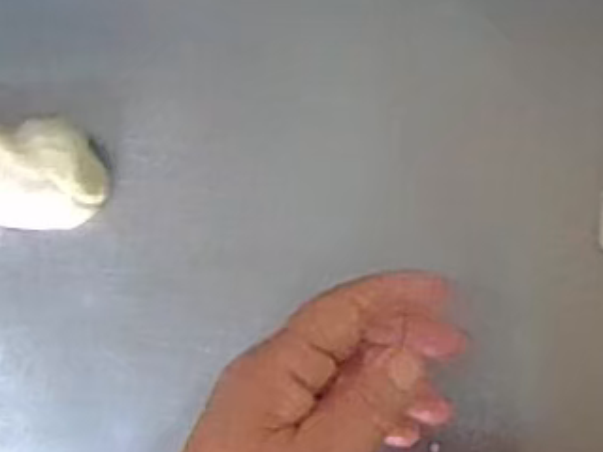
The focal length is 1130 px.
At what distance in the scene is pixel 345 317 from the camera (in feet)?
1.276

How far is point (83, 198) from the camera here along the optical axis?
1.601 ft

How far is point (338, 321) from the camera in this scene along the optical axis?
38.7cm

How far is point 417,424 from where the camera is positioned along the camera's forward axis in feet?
1.378

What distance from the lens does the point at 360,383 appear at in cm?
37.5

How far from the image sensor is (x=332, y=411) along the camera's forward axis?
0.366 meters

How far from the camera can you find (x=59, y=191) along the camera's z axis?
479 millimetres

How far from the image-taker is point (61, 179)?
1.570 feet
